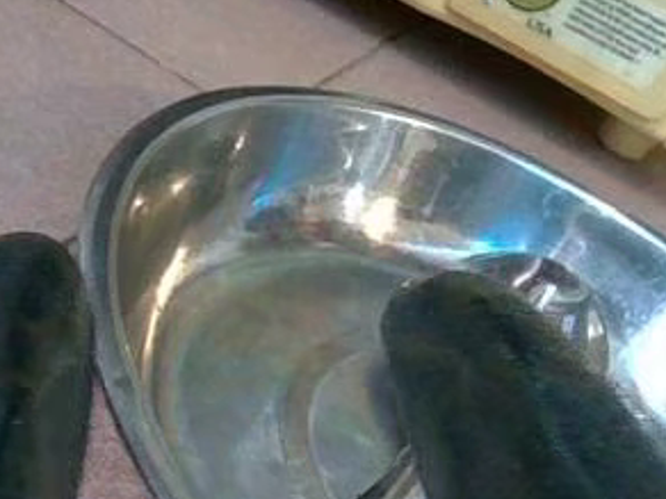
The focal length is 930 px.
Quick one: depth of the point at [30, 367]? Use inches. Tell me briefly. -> The distance between the lens and the point at [30, 367] is 3.0 inches.
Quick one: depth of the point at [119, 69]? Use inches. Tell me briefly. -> The distance between the lens and the point at [119, 69] is 9.2 inches.
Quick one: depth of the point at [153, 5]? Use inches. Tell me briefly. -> The distance between the lens and the point at [153, 5] is 10.6 inches.
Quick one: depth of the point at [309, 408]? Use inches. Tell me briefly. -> The distance between the lens and the point at [309, 408] is 7.2 inches.
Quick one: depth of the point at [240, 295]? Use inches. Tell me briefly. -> The distance between the lens and the point at [240, 295] is 7.7 inches.
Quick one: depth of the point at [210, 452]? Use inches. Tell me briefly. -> The distance between the lens and the point at [210, 452] is 6.4 inches.
